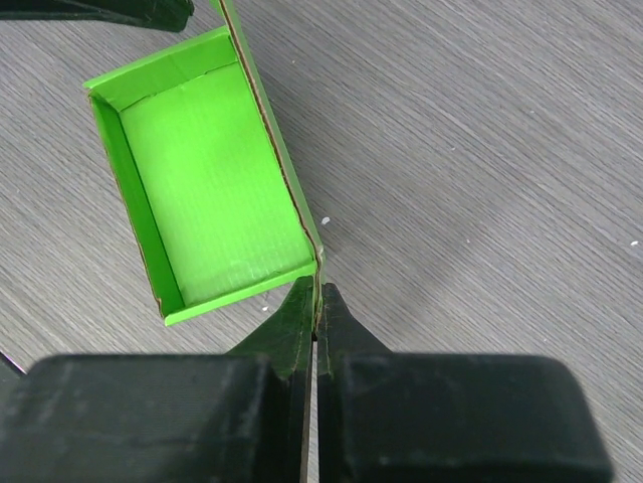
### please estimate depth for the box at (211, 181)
Measured from the camera, the box at (211, 181) is 21.6 cm away.

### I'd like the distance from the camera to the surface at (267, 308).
The surface at (267, 308) is at a depth of 23.0 cm.

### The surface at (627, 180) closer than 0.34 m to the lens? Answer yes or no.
Yes.

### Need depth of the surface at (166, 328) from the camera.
Along the camera's viewing axis, the surface at (166, 328) is 23.3 cm out.

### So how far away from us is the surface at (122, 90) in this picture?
The range from the camera to the surface at (122, 90) is 20.4 cm.

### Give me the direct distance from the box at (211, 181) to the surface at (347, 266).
The 3D distance between the box at (211, 181) and the surface at (347, 266) comes to 8.9 cm.

